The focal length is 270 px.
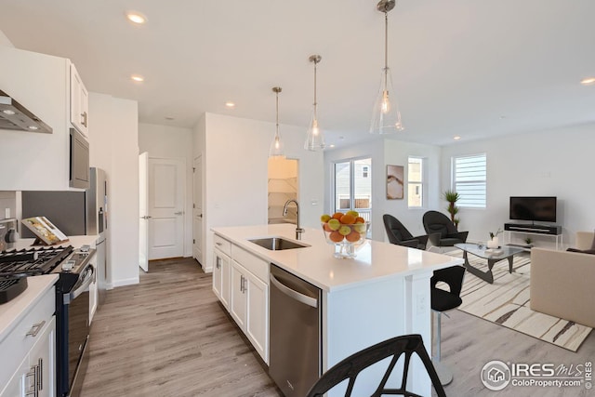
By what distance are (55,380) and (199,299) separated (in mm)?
1988

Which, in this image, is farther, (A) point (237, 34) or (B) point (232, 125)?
(B) point (232, 125)

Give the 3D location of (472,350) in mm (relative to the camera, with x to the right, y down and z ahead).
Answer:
(1456, 1259, 2256)

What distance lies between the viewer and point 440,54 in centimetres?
270

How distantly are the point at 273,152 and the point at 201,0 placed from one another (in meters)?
1.63

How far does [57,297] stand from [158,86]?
9.47 ft

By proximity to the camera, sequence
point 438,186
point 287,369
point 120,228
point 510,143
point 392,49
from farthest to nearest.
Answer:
point 438,186
point 510,143
point 120,228
point 392,49
point 287,369

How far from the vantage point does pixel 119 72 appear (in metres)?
3.09

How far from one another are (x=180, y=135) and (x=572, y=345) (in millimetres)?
6229

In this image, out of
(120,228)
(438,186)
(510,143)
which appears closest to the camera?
(120,228)

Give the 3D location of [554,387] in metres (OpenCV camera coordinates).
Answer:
(1.74, 1.28, 1.83)

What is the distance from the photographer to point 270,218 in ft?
20.9

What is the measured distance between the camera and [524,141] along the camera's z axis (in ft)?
19.9

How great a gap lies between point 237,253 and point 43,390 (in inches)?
54.7

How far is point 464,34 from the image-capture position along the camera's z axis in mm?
2357

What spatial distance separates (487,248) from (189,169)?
18.1 ft

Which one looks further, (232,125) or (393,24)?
(232,125)

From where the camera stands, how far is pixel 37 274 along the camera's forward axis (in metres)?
1.41

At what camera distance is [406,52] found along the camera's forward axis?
266 centimetres

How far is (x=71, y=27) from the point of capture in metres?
2.25

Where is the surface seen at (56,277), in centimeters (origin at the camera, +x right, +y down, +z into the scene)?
(-125, 41, 141)

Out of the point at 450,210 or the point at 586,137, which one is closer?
the point at 586,137

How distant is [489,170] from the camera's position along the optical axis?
6660 millimetres
